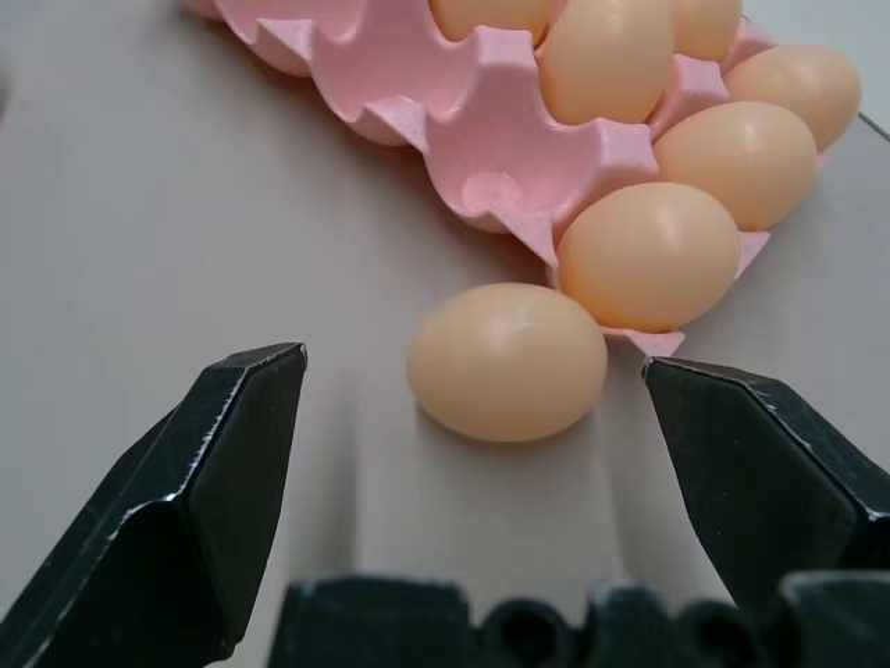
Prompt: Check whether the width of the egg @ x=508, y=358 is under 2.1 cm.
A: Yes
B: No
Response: B

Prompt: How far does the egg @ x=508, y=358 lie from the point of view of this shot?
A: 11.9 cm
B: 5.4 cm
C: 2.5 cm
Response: A

